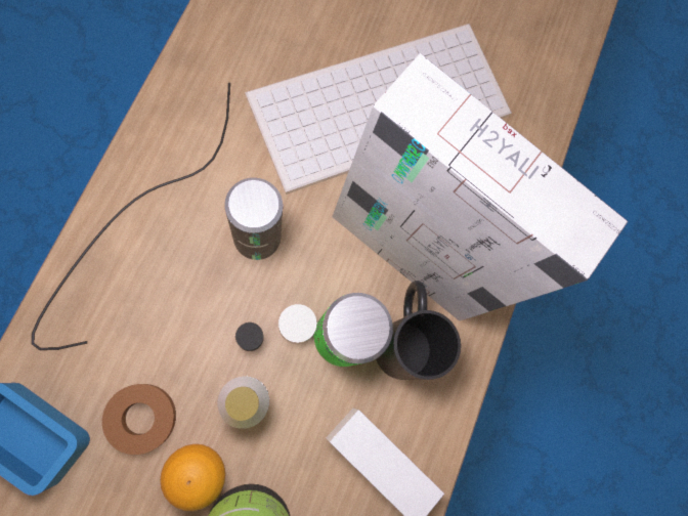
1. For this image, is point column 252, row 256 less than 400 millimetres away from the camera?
no
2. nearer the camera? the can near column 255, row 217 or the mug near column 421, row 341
the can
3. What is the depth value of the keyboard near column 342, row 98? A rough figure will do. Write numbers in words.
seven hundred seven millimetres
